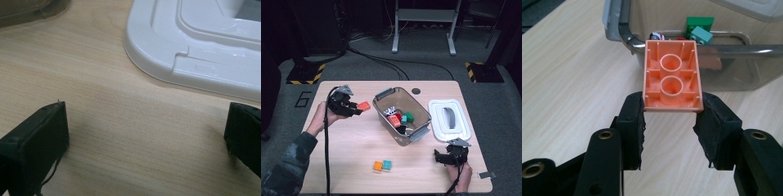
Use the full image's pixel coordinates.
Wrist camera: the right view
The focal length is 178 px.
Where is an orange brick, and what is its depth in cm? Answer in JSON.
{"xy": [671, 75], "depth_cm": 10.6}
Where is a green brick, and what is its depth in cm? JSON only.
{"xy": [700, 22], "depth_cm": 30.2}
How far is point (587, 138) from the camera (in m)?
0.260
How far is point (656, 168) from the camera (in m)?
0.245
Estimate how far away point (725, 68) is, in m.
0.205
